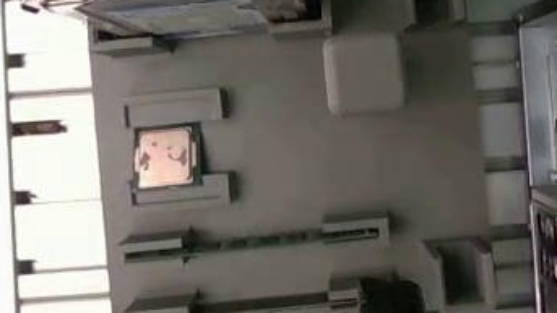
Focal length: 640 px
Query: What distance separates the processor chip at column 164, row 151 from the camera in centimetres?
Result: 35.5 centimeters.
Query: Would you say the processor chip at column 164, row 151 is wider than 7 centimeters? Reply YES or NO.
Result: NO.
